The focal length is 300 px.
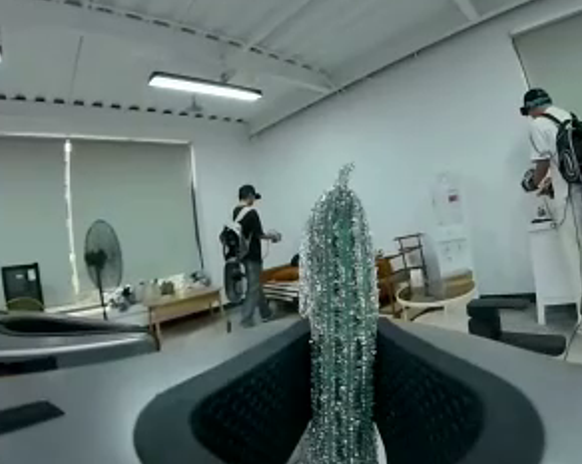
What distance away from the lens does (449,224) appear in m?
2.40

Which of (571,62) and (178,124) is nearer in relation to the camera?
(571,62)

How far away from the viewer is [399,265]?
3.08m

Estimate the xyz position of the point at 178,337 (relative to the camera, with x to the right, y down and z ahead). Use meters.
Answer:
(-1.266, 1.195, 3.381)

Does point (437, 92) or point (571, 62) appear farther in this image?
point (437, 92)

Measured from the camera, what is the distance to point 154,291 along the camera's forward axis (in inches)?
151.89

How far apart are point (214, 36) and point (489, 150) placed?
2.78 meters

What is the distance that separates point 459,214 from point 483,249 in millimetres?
518

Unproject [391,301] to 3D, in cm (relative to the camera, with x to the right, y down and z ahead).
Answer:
(94.4, 69.5, 280.4)

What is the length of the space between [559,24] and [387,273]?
9.799 ft

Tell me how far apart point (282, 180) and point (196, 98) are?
168.4 centimetres

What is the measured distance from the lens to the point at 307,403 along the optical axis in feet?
0.36

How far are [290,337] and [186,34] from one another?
2.87m

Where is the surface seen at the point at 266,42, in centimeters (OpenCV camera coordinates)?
(-30.1, -180.8, 256.2)

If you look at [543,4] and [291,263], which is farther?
[291,263]

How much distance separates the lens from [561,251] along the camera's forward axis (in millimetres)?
1624

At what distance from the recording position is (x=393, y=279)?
2.88 meters

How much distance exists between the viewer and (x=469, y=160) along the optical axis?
2.48 metres

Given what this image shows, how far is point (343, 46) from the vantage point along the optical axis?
9.068ft

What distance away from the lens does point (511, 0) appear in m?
1.68

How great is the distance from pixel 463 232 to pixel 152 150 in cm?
396.7
